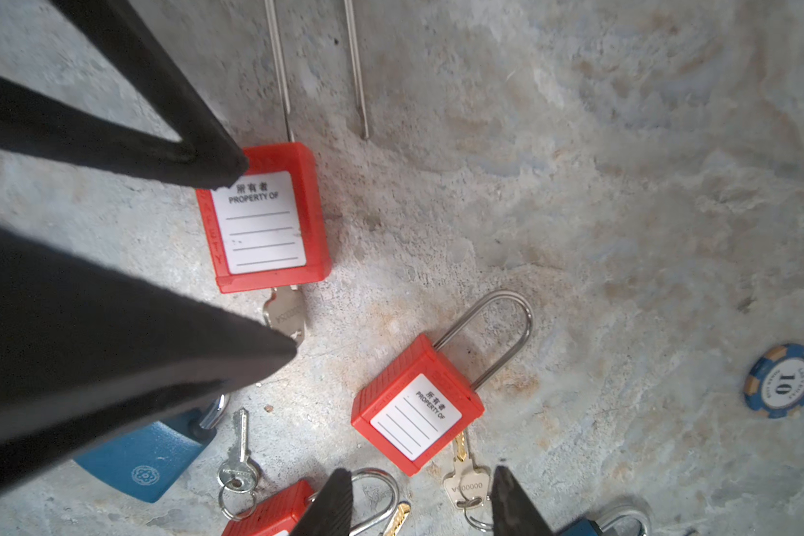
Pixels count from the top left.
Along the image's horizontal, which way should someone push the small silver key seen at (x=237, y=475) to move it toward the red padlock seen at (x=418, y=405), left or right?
right
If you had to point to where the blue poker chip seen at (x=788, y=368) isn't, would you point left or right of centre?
left
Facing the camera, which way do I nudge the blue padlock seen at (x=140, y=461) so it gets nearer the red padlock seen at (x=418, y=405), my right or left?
left
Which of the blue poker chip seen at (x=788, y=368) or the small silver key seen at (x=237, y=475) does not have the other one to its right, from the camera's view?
the blue poker chip
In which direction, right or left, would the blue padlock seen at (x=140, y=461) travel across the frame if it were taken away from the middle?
left
